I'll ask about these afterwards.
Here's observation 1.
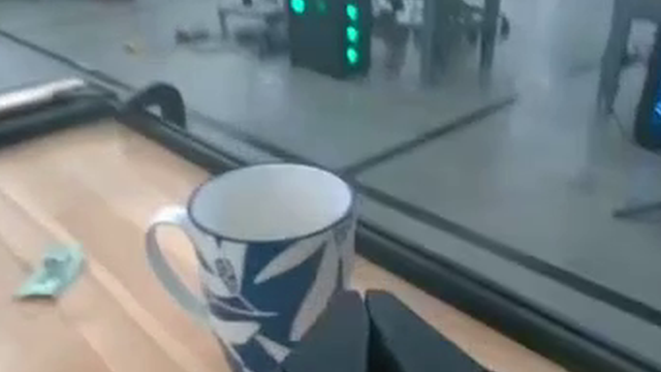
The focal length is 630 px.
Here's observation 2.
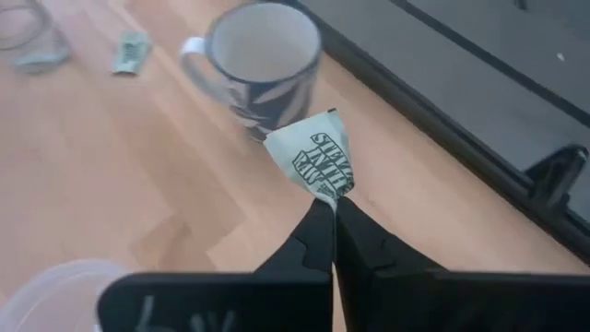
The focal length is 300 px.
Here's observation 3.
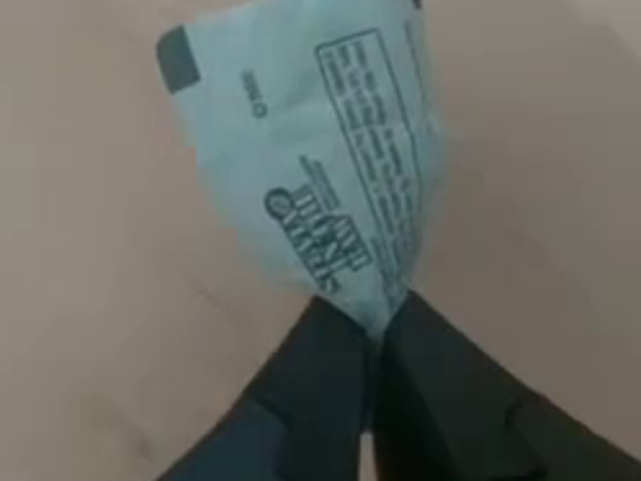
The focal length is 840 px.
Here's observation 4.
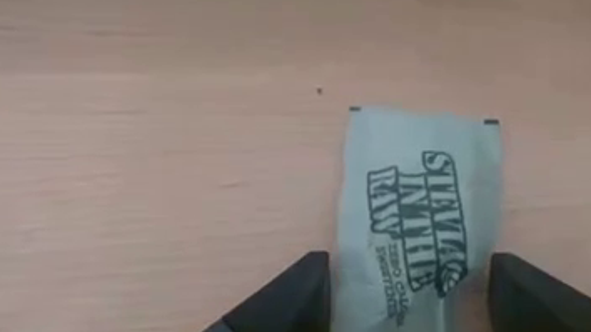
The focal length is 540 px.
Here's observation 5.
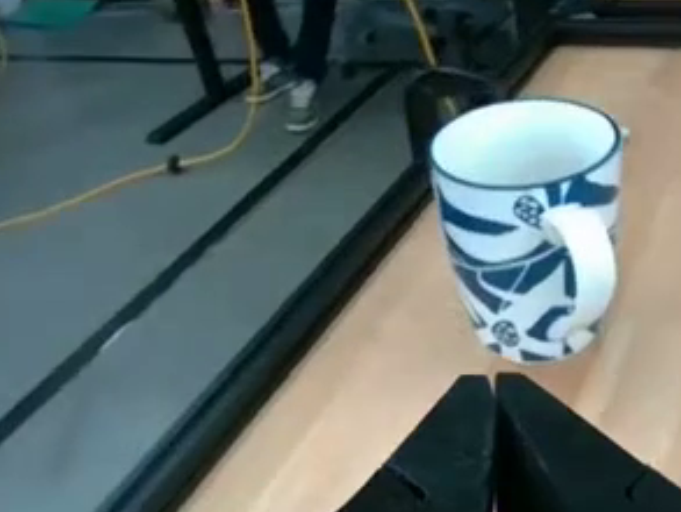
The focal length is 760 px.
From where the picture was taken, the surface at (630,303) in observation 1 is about 1.85 meters away.
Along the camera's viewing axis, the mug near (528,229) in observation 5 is 0.31 meters out.
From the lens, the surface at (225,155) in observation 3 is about 0.09 meters away.
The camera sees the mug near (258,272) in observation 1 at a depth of 0.29 meters.
